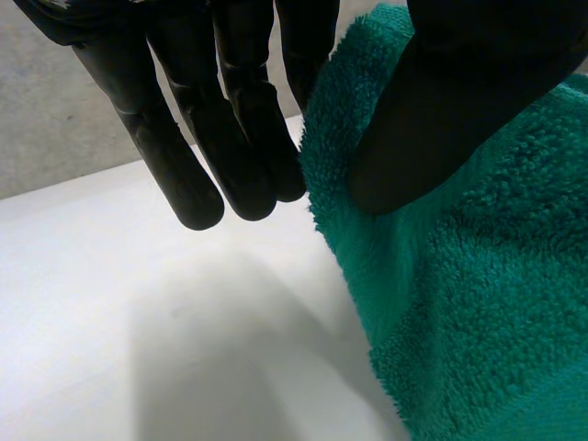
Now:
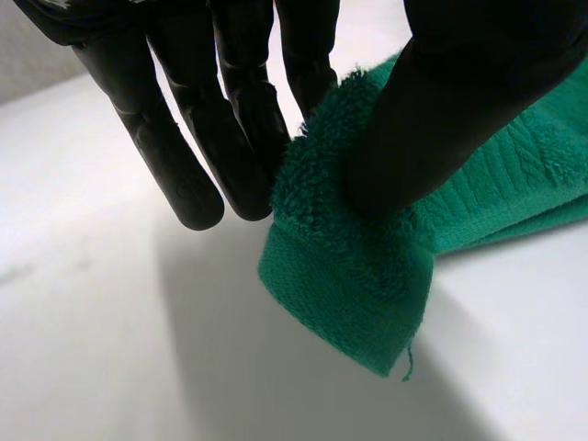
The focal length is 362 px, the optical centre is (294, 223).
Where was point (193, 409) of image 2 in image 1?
out of view
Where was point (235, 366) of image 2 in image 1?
out of view
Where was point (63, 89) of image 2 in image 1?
[5, 207]
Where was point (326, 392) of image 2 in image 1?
out of view
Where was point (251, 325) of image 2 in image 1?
out of view
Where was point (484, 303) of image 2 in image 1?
out of view
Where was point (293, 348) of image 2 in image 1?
out of view
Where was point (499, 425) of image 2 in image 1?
out of view
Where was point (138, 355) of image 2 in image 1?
out of view
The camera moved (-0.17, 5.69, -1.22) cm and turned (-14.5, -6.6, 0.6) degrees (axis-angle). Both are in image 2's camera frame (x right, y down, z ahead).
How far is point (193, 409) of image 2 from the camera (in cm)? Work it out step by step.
In image 1: out of view, so can't triangulate
Depth by eye ≈ 17.5 cm
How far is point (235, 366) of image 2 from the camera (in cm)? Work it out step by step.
In image 1: out of view, so can't triangulate
Depth by eye ≈ 18.6 cm
